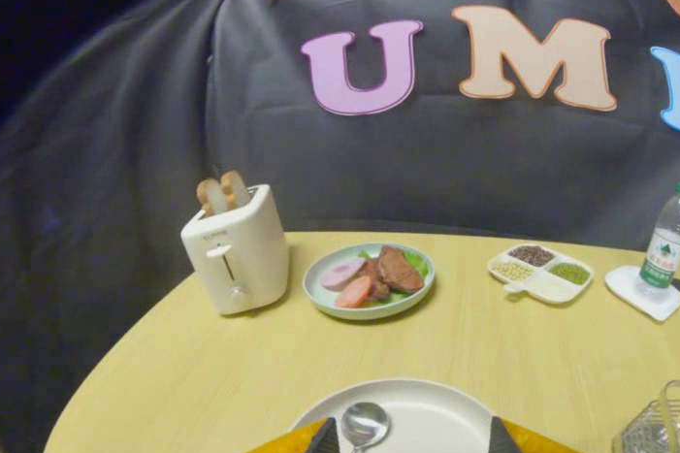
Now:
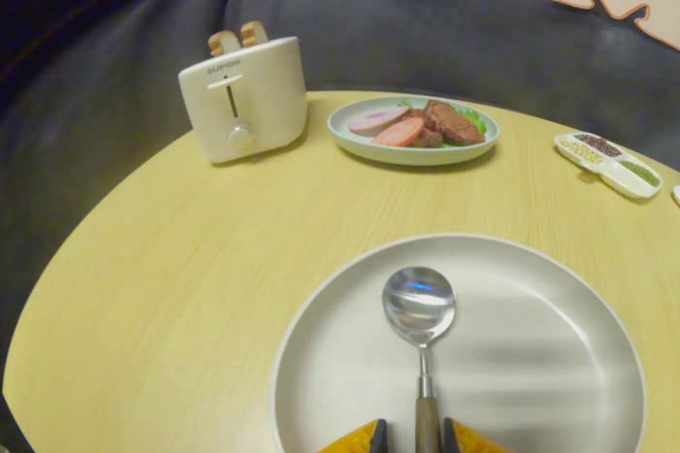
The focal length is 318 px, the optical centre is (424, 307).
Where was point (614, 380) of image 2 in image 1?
out of view
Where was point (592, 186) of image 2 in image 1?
[518, 304]
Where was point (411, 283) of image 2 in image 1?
[359, 412]
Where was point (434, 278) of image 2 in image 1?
[374, 409]
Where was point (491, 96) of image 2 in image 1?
[439, 217]
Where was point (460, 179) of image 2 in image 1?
[403, 326]
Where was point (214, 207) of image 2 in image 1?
[227, 354]
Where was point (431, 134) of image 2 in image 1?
[380, 287]
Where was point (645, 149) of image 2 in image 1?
[585, 236]
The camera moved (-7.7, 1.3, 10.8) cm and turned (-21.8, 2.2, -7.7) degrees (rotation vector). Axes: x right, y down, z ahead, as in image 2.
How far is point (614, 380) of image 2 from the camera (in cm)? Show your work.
Same point in image 1: out of view, so can't triangulate
Estimated depth ≈ 17.7 cm
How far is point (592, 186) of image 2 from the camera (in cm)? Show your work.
Same point in image 1: (518, 304)
Lens distortion: too large to triangulate
Estimated depth ≈ 33.1 cm
